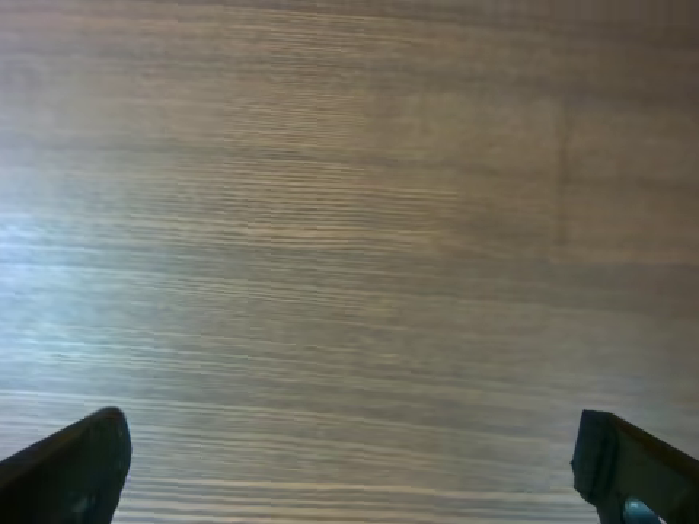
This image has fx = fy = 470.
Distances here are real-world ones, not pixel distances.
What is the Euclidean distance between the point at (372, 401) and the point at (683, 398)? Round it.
approximately 16 centimetres
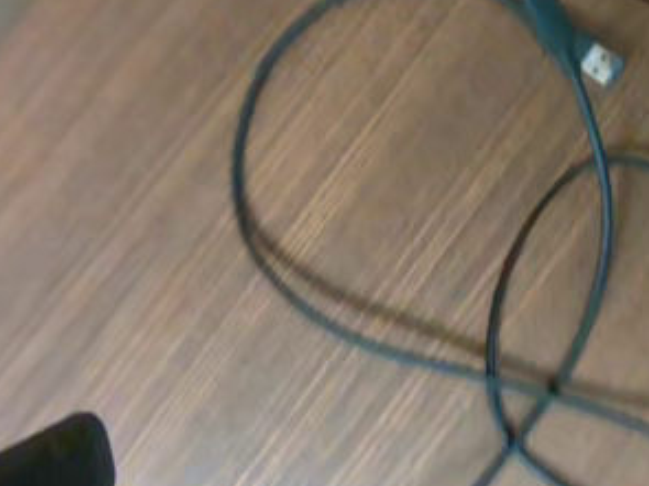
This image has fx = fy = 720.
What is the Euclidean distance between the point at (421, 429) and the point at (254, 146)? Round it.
approximately 14 centimetres
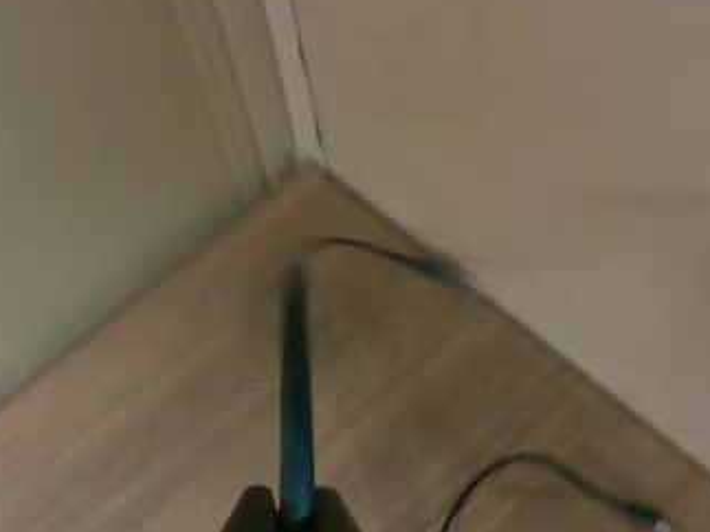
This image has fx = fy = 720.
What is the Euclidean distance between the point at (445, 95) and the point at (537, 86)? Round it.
approximately 7 centimetres
